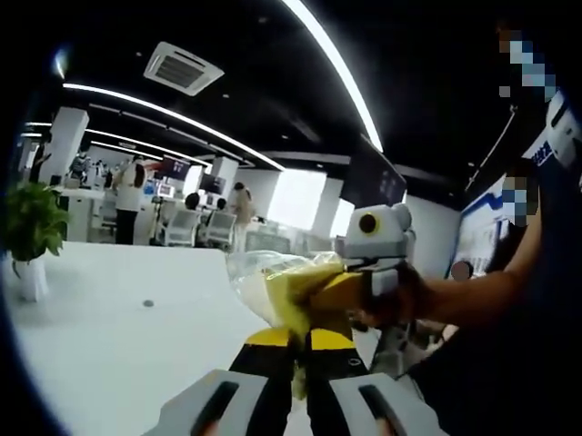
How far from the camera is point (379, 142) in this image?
7.381ft

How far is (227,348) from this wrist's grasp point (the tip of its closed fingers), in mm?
422

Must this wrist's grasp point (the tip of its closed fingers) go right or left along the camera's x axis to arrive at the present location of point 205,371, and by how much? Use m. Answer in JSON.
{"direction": "left", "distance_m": 0.204}

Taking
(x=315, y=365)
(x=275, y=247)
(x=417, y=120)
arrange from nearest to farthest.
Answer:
(x=315, y=365), (x=275, y=247), (x=417, y=120)

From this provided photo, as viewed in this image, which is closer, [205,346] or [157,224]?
[205,346]

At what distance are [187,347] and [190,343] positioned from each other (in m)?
0.02

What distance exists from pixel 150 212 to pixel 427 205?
5077 mm

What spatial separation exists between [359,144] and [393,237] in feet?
2.42

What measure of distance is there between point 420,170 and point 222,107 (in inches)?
147.51

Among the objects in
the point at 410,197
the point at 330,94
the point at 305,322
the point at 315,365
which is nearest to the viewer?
the point at 315,365

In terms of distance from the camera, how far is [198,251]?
1.10 meters

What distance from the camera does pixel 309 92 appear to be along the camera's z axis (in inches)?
83.04

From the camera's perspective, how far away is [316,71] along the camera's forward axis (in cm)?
165.3

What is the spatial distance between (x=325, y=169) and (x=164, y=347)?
505.0cm

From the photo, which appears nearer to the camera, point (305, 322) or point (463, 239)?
point (305, 322)

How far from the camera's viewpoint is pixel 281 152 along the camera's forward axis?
4466 mm

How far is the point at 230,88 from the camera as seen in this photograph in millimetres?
2147

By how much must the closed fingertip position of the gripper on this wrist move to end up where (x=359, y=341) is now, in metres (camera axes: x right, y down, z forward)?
(0.221, 0.344, 0.489)

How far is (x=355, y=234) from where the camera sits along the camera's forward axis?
0.755 feet

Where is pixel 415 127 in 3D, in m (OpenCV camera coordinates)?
(1.593, -1.493, 2.023)

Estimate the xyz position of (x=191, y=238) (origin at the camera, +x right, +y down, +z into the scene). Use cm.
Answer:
(-152.9, 5.2, 239.0)

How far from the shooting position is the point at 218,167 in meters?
5.39

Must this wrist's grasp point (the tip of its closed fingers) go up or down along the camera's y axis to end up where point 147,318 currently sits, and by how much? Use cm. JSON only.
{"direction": "down", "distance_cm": 18.2}

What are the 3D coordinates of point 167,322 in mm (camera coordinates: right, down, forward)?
(-369, 245, 398)

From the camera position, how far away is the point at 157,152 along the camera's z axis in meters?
4.65

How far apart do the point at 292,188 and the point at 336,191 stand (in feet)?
4.28

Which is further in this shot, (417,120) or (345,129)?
(345,129)
